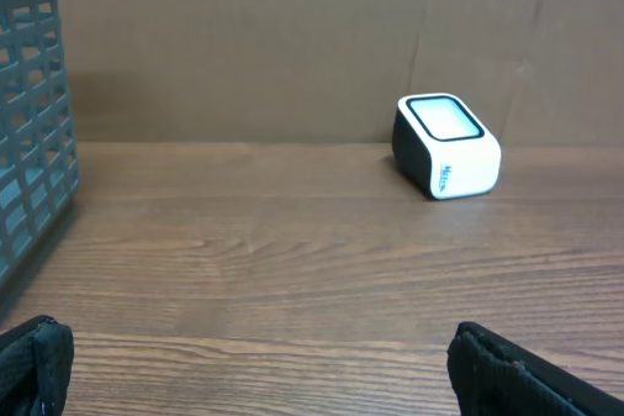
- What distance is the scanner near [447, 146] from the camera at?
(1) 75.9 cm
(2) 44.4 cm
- 2
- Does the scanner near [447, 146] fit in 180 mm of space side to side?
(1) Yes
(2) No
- 1
